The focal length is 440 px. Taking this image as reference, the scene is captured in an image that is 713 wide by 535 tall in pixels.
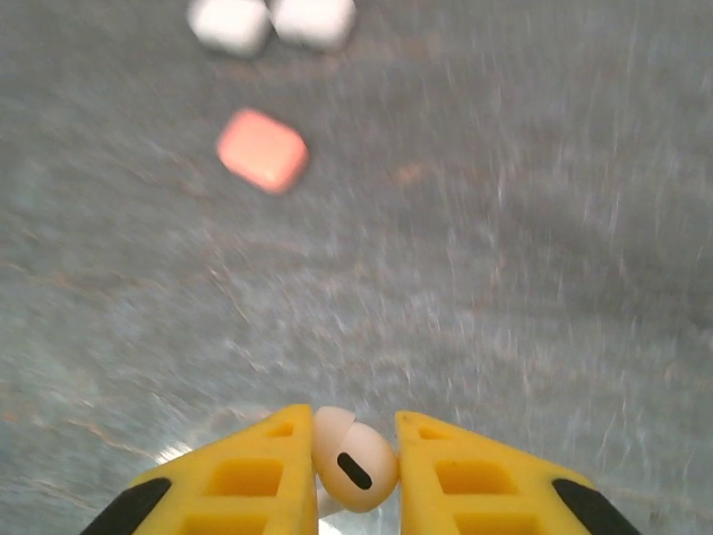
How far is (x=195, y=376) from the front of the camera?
0.965 feet

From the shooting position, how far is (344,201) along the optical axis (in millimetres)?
302

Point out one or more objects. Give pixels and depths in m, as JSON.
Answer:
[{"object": "grey table", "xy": [537, 224], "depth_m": 0.275}]

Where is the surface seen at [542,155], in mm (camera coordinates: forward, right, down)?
(284, 121, -73)

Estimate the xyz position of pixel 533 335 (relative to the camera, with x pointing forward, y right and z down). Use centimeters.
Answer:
(26.0, 10.5, 4.0)

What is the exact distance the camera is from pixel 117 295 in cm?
32.0

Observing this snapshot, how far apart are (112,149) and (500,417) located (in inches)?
13.58

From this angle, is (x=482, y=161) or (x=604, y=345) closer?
(x=604, y=345)

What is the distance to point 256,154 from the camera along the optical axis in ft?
0.989

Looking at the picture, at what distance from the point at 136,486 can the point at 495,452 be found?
0.054 meters

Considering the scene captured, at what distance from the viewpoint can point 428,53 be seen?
0.317m

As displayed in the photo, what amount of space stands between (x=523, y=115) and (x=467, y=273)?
0.375 feet

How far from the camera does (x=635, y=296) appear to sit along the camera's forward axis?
0.834 feet

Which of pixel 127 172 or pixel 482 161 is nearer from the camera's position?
pixel 482 161

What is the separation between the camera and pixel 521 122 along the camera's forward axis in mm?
292

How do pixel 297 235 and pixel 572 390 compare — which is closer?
pixel 572 390

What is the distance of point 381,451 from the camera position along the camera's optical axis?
8.5 cm
